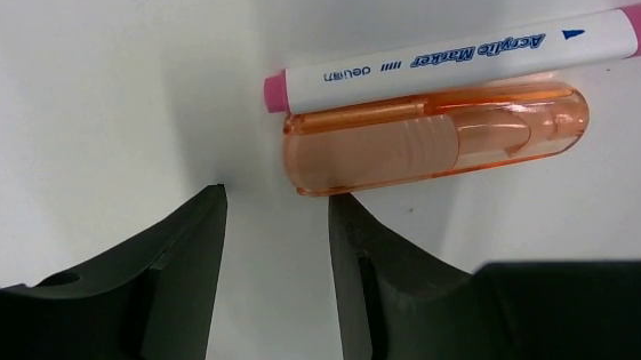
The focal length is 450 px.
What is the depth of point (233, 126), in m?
0.139
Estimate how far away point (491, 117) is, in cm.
12.5
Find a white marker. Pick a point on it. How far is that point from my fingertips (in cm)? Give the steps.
Where the fingertips would meet: pixel (274, 198), depth ~ 14.9 cm
White marker: pixel (616, 33), depth ~ 11.4 cm
Forward = object depth - fingertip depth = 11.4 - 14.9 = -3.5 cm
Right of the fingertips ~ 8.9 cm
Down from the fingertips ~ -4.6 cm
Total distance = sqrt(forward**2 + right**2 + down**2) = sqrt((-3.5)**2 + 8.9**2 + (-4.6)**2) = 10.6 cm
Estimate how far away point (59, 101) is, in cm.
13.6
